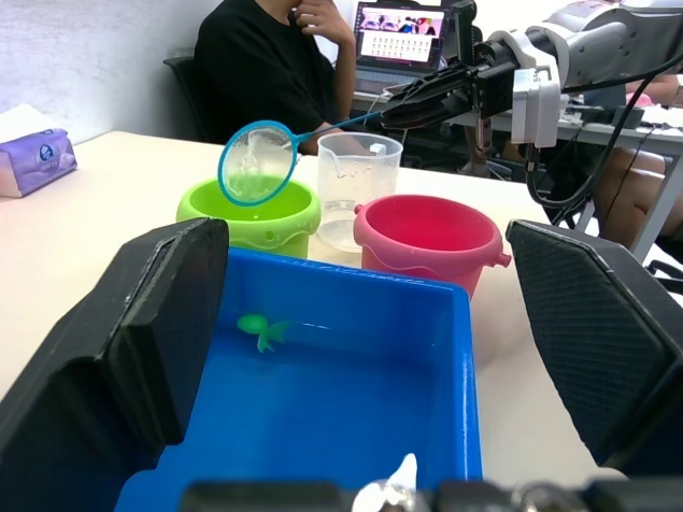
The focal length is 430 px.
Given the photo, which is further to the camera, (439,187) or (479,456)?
(439,187)

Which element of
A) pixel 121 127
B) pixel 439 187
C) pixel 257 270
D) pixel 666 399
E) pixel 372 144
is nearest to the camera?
pixel 666 399

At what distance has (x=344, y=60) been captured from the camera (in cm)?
104.9

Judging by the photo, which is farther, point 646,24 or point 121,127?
point 121,127

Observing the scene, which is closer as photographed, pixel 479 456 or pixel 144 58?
pixel 479 456

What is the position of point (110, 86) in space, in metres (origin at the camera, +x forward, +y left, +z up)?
(0.790, 0.442, 0.324)

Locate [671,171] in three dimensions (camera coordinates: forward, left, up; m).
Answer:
(1.083, -0.861, 0.220)

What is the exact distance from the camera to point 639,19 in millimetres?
310

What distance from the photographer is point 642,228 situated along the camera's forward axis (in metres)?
1.18

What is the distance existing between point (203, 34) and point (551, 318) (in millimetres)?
998

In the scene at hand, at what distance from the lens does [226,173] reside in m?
0.33

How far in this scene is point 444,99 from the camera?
33.6 centimetres

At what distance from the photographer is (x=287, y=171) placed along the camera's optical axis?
13.83 inches

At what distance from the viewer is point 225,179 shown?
330mm

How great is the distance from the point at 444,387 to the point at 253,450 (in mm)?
110

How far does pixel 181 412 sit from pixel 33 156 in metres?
0.62

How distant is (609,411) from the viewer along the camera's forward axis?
6.5 centimetres

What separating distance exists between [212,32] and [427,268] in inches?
32.62

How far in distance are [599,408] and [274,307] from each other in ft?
0.81

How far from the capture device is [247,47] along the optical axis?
2.890 ft

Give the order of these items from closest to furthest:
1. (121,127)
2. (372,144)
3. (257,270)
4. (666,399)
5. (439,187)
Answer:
(666,399), (257,270), (372,144), (439,187), (121,127)

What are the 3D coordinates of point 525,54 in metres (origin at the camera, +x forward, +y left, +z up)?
(0.295, -0.131, 0.143)

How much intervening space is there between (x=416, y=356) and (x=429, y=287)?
0.05m
